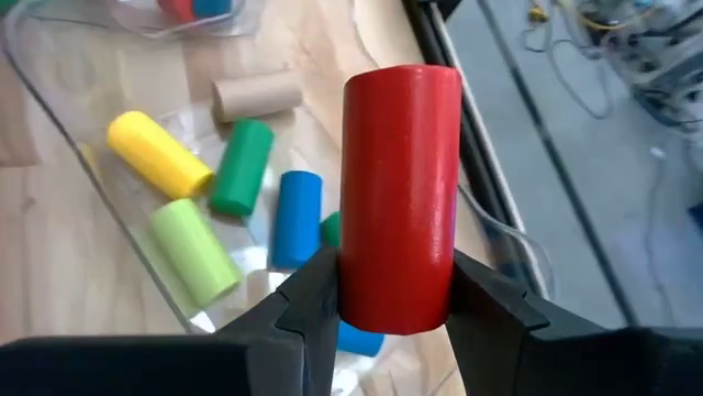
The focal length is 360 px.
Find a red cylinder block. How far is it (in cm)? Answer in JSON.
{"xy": [403, 98], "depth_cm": 8.1}
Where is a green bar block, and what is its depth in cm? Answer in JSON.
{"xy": [203, 264], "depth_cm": 20.8}
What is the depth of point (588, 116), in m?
1.933
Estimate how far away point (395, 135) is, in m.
0.082
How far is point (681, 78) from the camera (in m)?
2.296
